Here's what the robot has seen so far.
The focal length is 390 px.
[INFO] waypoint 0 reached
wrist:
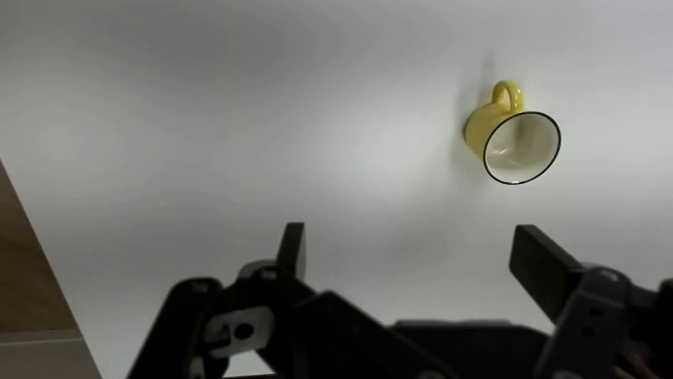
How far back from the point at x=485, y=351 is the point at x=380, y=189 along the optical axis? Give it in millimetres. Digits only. 503
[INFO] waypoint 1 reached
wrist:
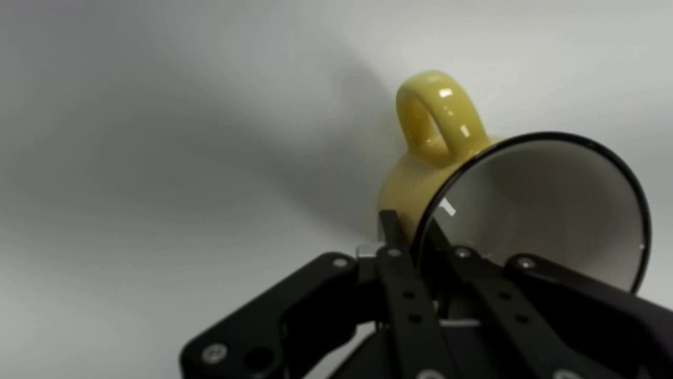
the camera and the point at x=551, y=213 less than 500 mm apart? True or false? true
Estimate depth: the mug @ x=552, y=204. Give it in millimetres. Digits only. 195
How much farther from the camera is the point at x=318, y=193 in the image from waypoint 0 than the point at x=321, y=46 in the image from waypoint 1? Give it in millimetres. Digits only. 376
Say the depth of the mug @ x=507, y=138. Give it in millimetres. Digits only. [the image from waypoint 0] 559
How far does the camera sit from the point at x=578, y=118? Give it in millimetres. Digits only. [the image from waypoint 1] 234
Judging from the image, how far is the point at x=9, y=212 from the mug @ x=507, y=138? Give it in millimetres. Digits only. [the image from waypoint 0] 1842
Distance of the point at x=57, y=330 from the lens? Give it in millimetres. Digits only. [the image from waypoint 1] 247
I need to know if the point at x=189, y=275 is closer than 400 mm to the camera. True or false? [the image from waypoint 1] true
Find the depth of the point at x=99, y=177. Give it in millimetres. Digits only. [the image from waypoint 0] 553
